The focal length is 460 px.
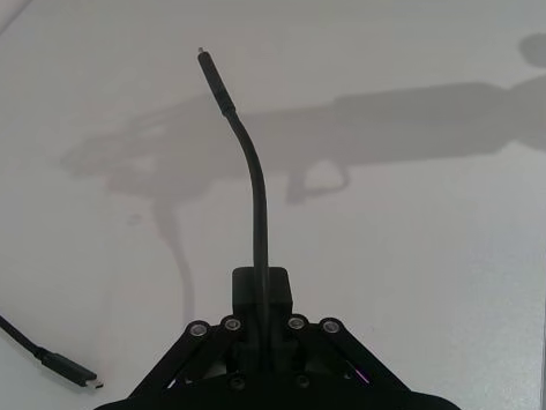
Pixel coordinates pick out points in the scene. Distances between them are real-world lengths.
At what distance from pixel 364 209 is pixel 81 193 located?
0.202 m

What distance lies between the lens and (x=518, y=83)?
1.229ft

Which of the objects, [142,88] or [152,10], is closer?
[142,88]

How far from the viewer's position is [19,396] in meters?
0.235

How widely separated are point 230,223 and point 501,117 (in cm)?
21.7

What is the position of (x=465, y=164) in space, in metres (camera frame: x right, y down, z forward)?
(0.130, -0.027, 0.318)

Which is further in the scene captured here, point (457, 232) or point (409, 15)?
point (409, 15)

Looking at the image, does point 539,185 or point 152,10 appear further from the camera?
point 152,10

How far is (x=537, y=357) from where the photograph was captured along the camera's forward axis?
0.761 feet

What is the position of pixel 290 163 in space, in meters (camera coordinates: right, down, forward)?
(0.012, -0.029, 0.327)

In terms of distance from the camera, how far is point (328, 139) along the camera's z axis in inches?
13.45

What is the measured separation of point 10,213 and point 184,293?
0.156m

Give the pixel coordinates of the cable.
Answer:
(256, 185)

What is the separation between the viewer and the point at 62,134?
1.262ft

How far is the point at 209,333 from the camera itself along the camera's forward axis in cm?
14.3

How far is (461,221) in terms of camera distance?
0.288 meters

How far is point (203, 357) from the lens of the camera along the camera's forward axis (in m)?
0.135

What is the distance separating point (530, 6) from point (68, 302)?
0.474 meters
